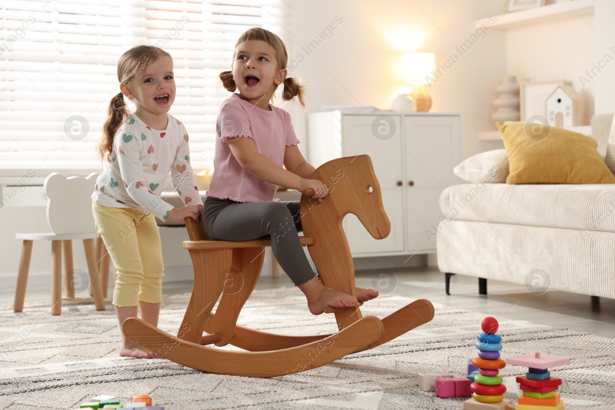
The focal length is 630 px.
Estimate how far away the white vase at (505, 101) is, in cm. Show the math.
Edges: (505, 76), (505, 121)
Physical size ≈ 29.8 cm
Apparent size = 121 - 76 = 45 px
Depth = focal length · physical size / apparent size = 630 · 29.8 / 45 = 417.2 cm
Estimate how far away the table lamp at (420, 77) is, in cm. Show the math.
Edges: (418, 52), (418, 112)
Physical size ≈ 38.0 cm
Apparent size = 112 - 52 = 60 px
Depth = focal length · physical size / apparent size = 630 · 38.0 / 60 = 399.0 cm
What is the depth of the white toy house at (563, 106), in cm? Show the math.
Edges: (564, 84), (564, 127)
Physical size ≈ 26.1 cm
Apparent size = 127 - 84 = 43 px
Depth = focal length · physical size / apparent size = 630 · 26.1 / 43 = 382.4 cm
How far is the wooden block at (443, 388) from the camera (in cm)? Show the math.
Edges: (444, 376), (444, 397)
Physical size ≈ 4.3 cm
Apparent size = 397 - 376 = 21 px
Depth = focal length · physical size / apparent size = 630 · 4.3 / 21 = 129.0 cm
